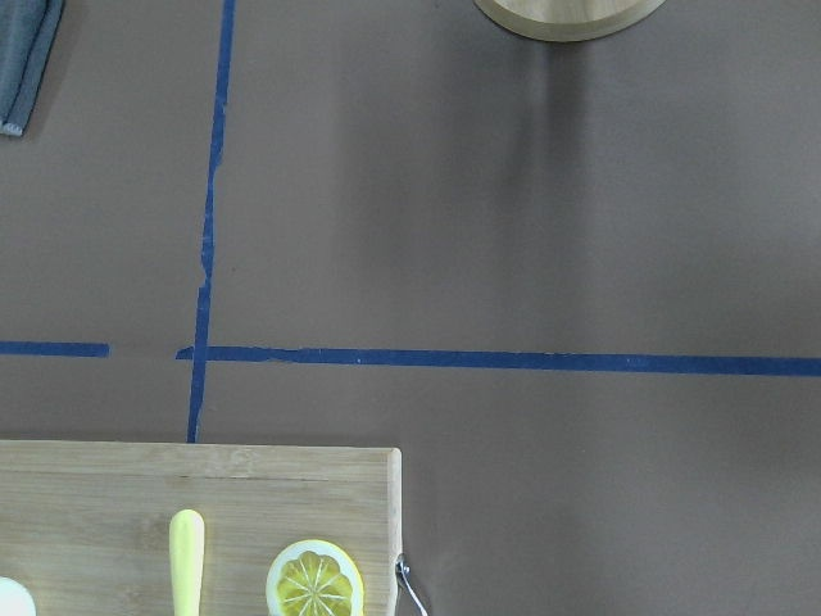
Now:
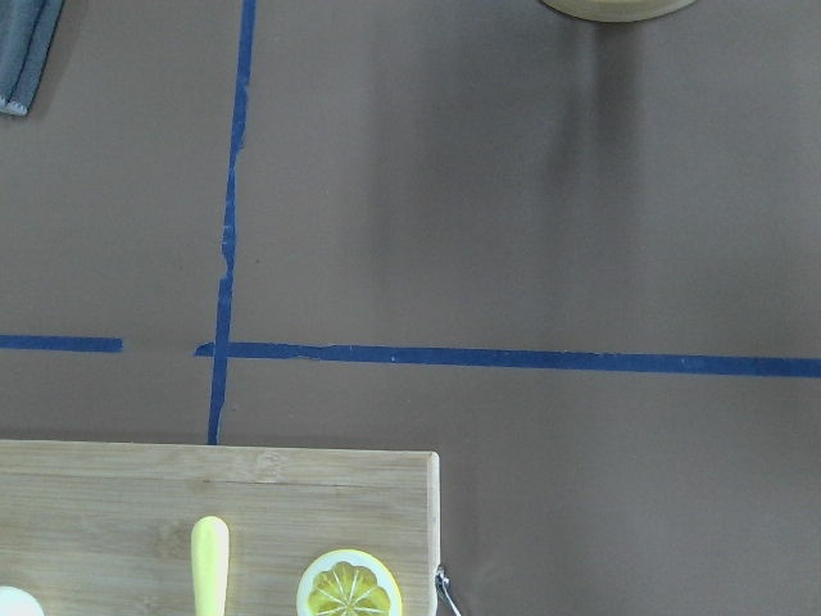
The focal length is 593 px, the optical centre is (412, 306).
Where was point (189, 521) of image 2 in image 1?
[167, 514]
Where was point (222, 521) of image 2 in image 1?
[198, 514]
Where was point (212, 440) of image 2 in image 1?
[191, 439]
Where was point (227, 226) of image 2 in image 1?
[206, 237]
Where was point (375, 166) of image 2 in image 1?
[343, 179]
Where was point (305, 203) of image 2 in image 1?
[278, 214]
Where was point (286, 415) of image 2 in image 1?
[260, 414]
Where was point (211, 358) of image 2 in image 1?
[190, 361]
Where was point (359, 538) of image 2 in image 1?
[325, 529]
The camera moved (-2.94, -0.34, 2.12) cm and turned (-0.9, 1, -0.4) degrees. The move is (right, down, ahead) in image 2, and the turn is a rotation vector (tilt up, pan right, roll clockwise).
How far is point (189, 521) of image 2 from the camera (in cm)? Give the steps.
Same point in image 1: (167, 514)
Lens distortion: small
Corrected for the turn = (167, 514) rotated by (0.9, -1, 0.4) degrees = (155, 503)
Disparity in x = 155 - 189 = -34 px
Pixels from centre = 155 - 412 = -257 px
Depth = (focal length * move right - pixels from centre * move ahead) / disparity = (593 * (-2.94) - (-257) * 2.12) / (-34) = (-1743.42 - (-544.84)) / (-34) = -1198.58 / (-34) = 35.3 cm
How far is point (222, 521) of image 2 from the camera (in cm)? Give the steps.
Same point in image 1: (198, 514)
Lens distortion: small
Corrected for the turn = (198, 514) rotated by (0.9, -1, 0.4) degrees = (186, 503)
Disparity in x = 186 - 222 = -36 px
Pixels from centre = 186 - 412 = -226 px
Depth = (focal length * move right - pixels from centre * move ahead) / disparity = (593 * (-2.94) - (-226) * 2.12) / (-36) = (-1743.42 - (-479.12)) / (-36) = -1264.3 / (-36) = 35.1 cm
